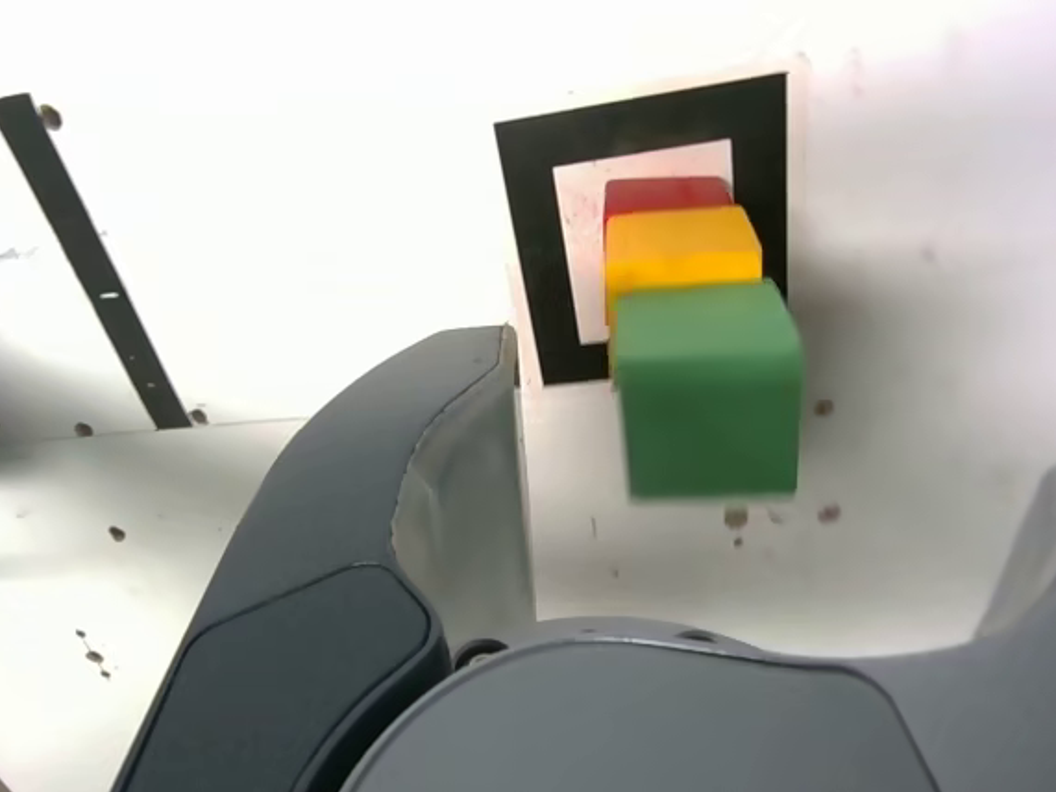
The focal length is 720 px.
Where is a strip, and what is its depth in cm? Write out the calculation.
Position in the image: (15, 111)
Endpoints: (6, 96), (171, 425)
Size in the image = sqrt((171 - 6)^2 + (425 - 96)^2) = 368 px
True size ≈ 14.8 cm
Distance from the camera = focal length * true size / size in the image = 720 * 14.8 / 368 = 29.0 cm
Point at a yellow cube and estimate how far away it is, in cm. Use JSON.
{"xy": [688, 247], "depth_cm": 19.2}
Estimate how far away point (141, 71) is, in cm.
25.8
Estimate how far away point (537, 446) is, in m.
0.319
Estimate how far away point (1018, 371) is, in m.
0.270
